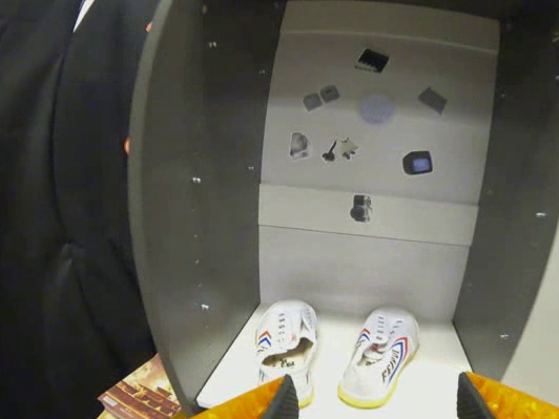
depth of the surface at (214, 346)
Use a full sentence.
The depth of the surface at (214, 346) is 42.8 centimetres.
Which is nearest the camera out of the surface at (160, 102) and the open cabinet @ (204, 164)? Use a full sentence.
Measured from the camera, the closer of the surface at (160, 102) and the open cabinet @ (204, 164) is the surface at (160, 102).
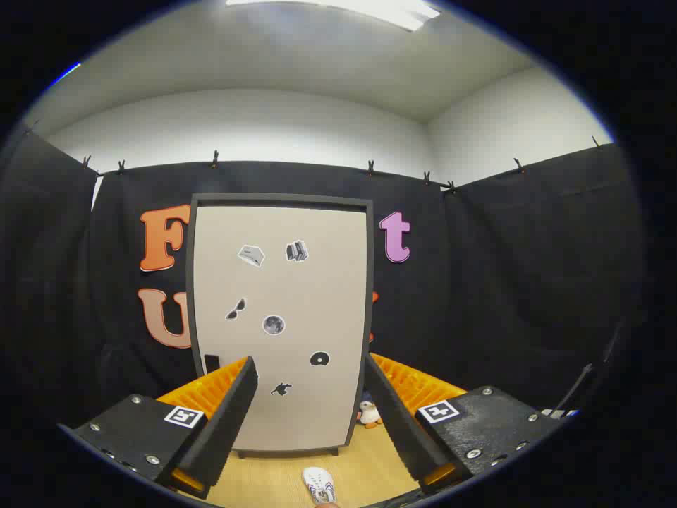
depth of the tall shoe cabinet @ (281, 324)
Use a full sentence.
The depth of the tall shoe cabinet @ (281, 324) is 42.2 centimetres.
Which is nearest the camera out of the black cloth wall @ (488, 283) and the small dark handle @ (211, 363)? Use a full sentence.
Measured from the camera, the closer of the black cloth wall @ (488, 283) and the small dark handle @ (211, 363) is the small dark handle.
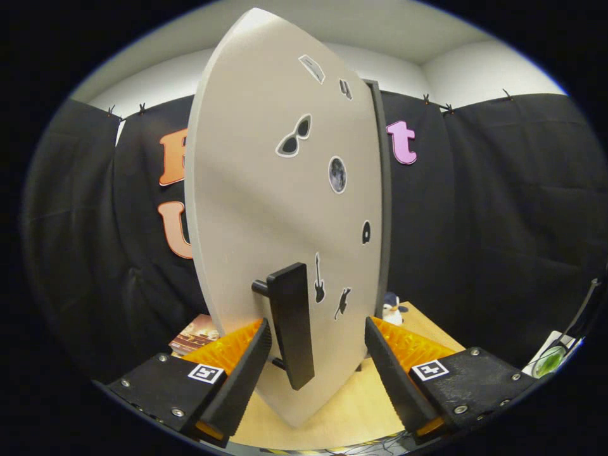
depth of the surface at (486, 191)
Use a full sentence.
The depth of the surface at (486, 191) is 77.4 centimetres.
Which is nearest the camera out of the surface at (422, 164) and the booklet @ (196, 335)? Use a full sentence.
Measured from the camera, the closer of the surface at (422, 164) and the booklet @ (196, 335) is the booklet @ (196, 335).
